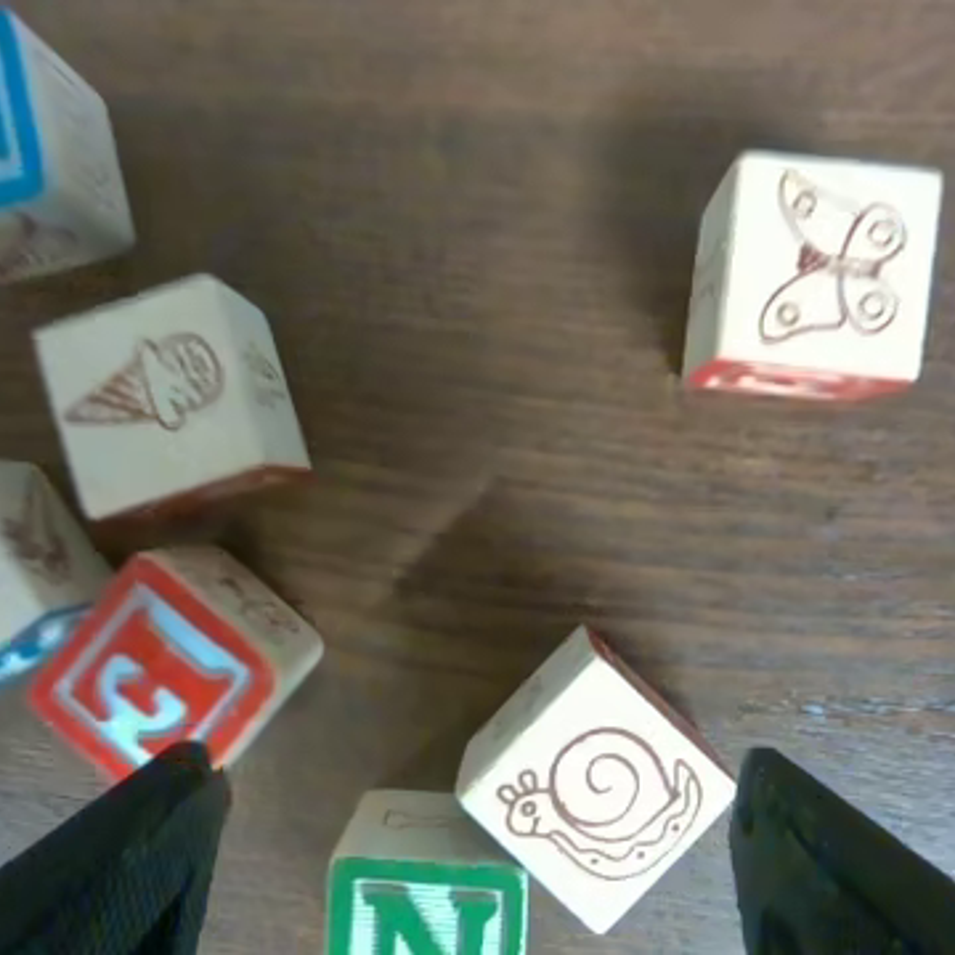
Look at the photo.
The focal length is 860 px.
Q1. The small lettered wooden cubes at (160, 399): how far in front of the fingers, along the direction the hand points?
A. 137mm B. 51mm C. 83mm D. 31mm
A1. B. 51mm

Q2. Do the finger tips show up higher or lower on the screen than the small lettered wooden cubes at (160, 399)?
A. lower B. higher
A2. A. lower

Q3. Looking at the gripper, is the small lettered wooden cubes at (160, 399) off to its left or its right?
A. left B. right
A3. A. left

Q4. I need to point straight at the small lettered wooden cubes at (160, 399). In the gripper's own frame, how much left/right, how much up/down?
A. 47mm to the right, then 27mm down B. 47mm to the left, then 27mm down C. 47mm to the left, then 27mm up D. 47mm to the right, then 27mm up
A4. C. 47mm to the left, then 27mm up

